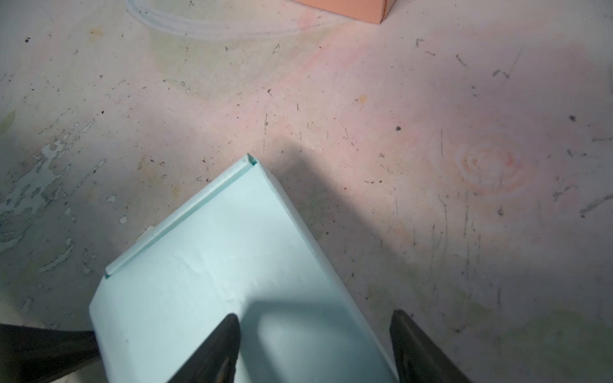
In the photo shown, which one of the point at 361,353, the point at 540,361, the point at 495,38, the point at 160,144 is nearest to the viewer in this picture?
the point at 361,353

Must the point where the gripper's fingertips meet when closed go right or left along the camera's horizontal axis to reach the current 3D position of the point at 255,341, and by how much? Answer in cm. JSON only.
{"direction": "left", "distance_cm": 2.4}

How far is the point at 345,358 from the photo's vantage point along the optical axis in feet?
0.29

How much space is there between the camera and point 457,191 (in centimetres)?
13.2

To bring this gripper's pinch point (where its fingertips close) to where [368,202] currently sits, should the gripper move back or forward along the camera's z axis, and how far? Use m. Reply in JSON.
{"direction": "forward", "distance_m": 0.046}

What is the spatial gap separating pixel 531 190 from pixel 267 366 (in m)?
0.17

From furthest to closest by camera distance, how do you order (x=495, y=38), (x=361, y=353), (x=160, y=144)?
(x=160, y=144) → (x=495, y=38) → (x=361, y=353)

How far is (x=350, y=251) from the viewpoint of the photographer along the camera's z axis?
137 mm

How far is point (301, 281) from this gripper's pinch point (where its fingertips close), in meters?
0.02

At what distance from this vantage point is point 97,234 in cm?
18.1

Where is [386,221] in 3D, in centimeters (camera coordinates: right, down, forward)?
(4.7, 1.3, 13.6)

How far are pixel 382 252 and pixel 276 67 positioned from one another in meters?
0.16

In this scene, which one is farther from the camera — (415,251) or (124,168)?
(124,168)

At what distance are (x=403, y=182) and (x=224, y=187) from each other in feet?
0.35

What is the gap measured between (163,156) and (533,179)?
26.0 cm

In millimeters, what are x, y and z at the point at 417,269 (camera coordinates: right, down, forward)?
(62, 38, 128)

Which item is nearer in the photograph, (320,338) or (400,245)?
(320,338)

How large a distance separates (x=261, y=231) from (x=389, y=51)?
0.15 metres

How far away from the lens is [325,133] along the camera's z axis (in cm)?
15.6

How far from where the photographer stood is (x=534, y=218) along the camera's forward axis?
0.12m

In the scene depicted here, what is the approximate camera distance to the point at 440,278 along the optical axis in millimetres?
125

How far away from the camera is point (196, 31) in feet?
0.67

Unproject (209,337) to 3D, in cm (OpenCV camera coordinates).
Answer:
(-3.7, 4.6, 7.7)

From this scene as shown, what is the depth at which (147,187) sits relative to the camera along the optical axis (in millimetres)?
179

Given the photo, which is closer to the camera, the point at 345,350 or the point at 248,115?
the point at 345,350

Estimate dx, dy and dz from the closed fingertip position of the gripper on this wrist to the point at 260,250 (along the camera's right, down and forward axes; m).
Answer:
(-0.024, -0.028, 0.010)

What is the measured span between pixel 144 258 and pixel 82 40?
0.28m
